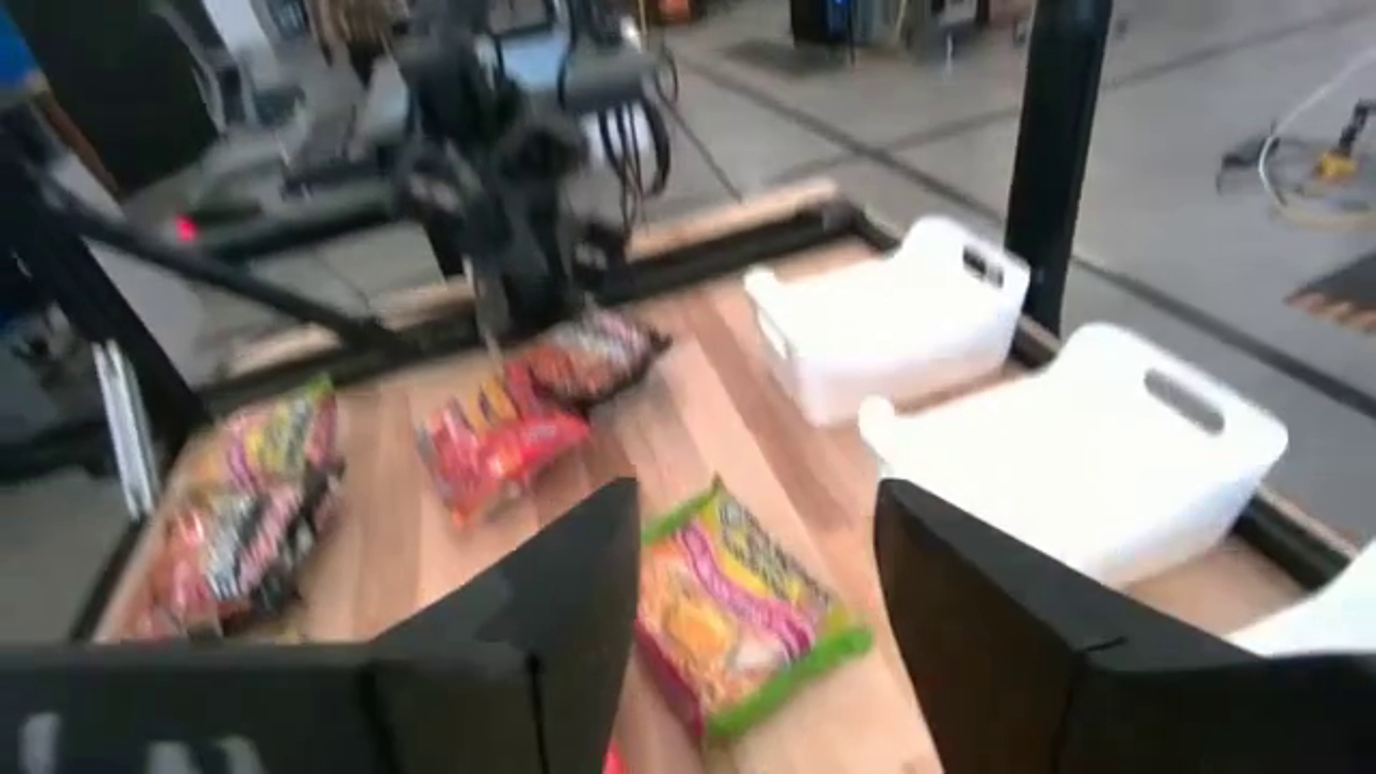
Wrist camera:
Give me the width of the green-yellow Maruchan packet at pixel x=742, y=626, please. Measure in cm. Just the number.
10.2

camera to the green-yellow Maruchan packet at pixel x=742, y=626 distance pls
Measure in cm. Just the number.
37.2

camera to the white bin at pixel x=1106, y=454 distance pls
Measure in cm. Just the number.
46.8

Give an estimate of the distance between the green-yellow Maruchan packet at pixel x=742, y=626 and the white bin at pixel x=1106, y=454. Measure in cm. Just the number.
28.1

